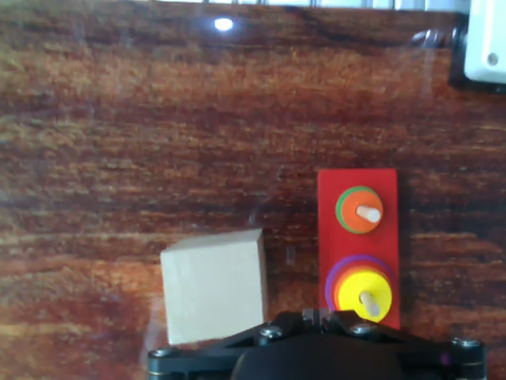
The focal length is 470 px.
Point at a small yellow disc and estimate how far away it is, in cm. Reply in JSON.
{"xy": [363, 281], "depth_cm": 32.7}
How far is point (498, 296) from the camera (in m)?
0.38
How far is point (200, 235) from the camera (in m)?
0.35
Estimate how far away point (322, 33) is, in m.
0.36
